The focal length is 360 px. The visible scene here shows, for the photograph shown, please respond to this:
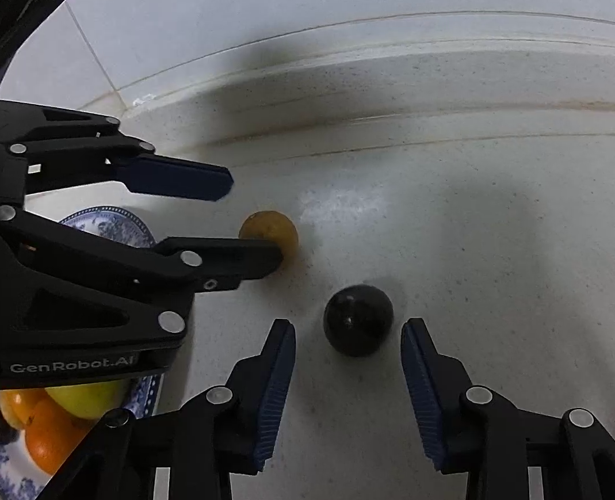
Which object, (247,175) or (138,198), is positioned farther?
(138,198)

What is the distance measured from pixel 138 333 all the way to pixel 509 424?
86 millimetres

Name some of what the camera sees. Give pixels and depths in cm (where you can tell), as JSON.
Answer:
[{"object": "dark round fruit", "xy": [358, 319], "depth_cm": 12.3}, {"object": "yellow-green fruit", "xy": [84, 399], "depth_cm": 11.9}, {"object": "blue-patterned plate", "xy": [6, 482]}]

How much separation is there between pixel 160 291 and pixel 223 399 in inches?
1.46

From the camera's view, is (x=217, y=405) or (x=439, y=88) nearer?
(x=217, y=405)

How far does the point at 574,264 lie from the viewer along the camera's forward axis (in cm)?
12.5

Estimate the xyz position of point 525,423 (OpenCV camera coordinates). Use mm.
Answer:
(49, 41, 64)

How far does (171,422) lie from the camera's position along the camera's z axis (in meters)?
0.073

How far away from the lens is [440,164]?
177mm

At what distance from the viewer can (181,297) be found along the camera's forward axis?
99 mm

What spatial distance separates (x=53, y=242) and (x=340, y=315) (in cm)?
9.7

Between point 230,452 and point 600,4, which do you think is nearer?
point 230,452

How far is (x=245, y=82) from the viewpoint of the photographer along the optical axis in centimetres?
20.0

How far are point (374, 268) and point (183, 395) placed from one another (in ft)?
0.343

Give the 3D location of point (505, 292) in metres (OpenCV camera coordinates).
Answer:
(0.082, 0.018, 0.131)

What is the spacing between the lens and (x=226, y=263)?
0.399 ft

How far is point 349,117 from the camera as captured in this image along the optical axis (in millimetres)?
213

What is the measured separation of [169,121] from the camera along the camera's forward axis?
0.228 metres
